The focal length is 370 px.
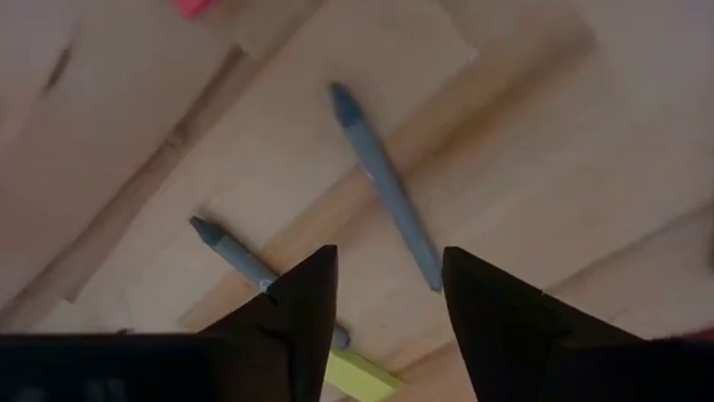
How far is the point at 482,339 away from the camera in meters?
0.079

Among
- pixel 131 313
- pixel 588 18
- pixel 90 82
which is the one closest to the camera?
pixel 588 18

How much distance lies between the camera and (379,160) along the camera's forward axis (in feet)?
0.421

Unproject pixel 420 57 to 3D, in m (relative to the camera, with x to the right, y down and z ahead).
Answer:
(0.019, -0.043, 0.111)

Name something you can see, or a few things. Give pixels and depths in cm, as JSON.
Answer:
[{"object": "yellow eraser", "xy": [366, 377], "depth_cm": 18.0}]

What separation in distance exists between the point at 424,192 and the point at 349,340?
86 mm

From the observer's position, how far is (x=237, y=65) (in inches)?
4.60

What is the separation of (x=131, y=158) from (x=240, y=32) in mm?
64

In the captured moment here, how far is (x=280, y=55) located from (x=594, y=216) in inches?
4.84

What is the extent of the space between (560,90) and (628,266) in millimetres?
81

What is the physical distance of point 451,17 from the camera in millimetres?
105

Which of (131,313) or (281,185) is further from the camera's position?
(131,313)

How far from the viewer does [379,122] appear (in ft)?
0.402

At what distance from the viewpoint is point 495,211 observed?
136mm

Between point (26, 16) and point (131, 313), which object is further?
point (131, 313)

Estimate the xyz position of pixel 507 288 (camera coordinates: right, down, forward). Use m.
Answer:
(0.031, 0.018, 0.076)

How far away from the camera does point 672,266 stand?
0.464ft

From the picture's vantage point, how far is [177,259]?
0.160 m
